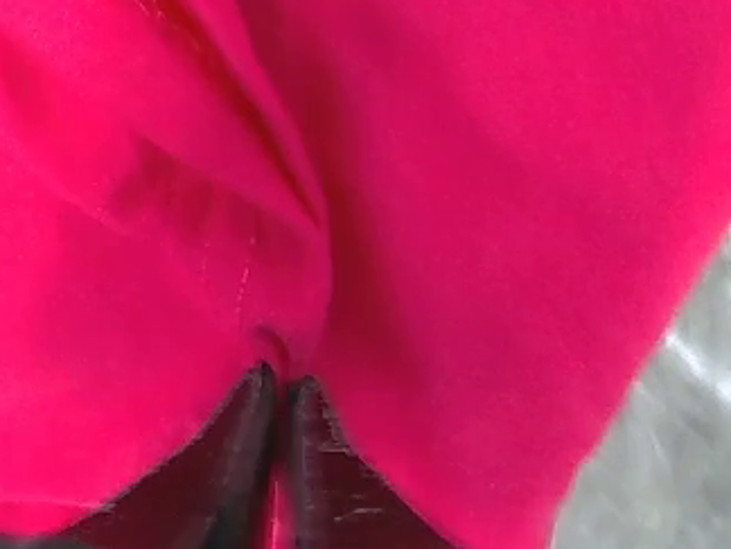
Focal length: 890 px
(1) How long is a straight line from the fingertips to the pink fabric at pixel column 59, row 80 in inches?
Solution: The distance separating the pink fabric at pixel column 59, row 80 from the fingertips is 2.6 in.
